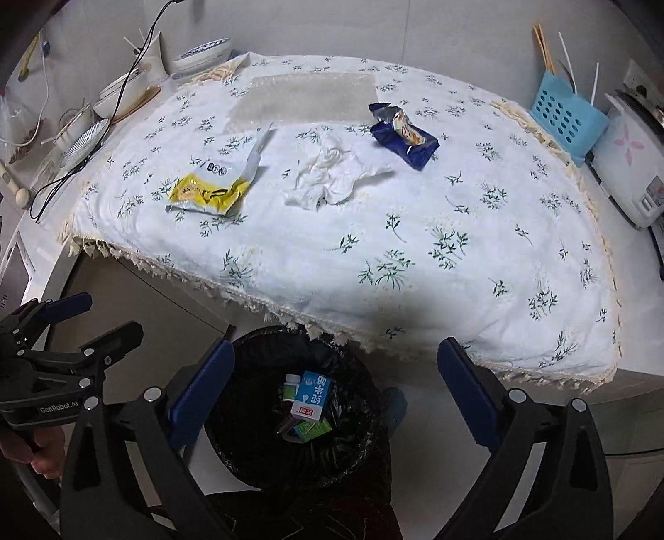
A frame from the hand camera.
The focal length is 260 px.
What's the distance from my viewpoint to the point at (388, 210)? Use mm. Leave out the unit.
225
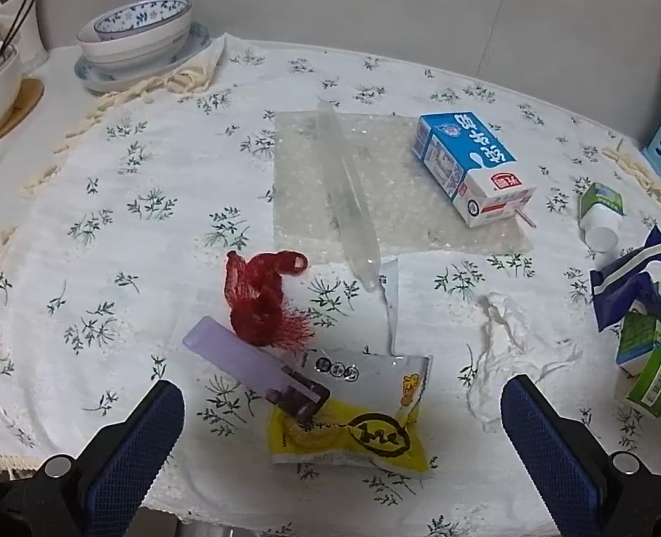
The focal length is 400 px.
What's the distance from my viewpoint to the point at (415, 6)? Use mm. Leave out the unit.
431
